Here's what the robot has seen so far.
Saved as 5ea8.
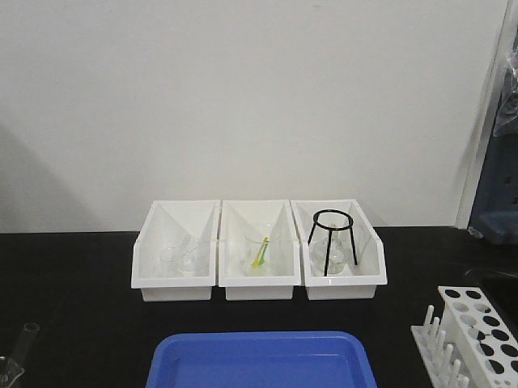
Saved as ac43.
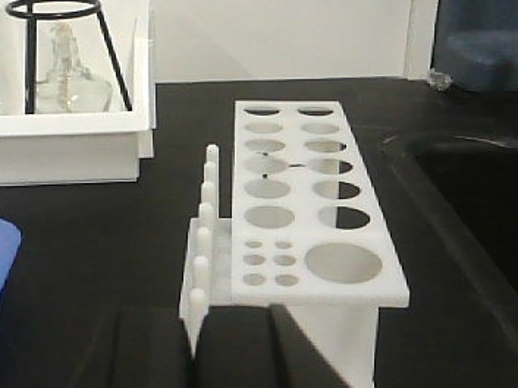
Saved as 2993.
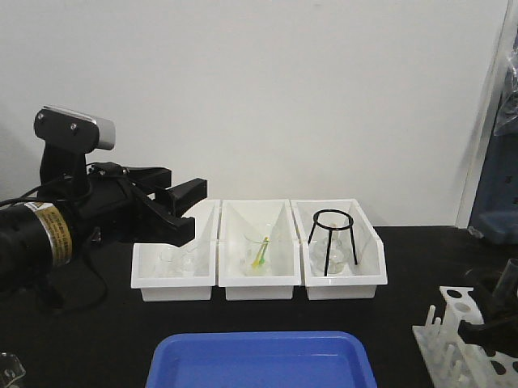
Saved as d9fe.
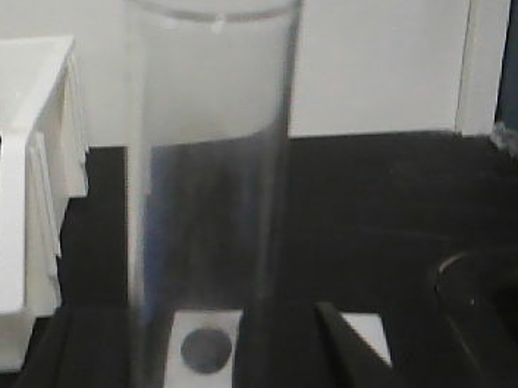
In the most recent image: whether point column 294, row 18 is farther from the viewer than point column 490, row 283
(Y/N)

N

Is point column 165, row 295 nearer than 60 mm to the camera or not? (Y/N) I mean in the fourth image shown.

N

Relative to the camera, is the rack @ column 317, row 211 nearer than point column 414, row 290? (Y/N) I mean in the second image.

Y

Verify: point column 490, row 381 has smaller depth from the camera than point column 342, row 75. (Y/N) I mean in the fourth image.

Y

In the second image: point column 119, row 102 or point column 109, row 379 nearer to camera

point column 109, row 379

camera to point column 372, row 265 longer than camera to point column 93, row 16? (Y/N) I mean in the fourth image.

N

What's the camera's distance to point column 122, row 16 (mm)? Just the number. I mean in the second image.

721

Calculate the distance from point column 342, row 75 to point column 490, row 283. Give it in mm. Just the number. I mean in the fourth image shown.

224

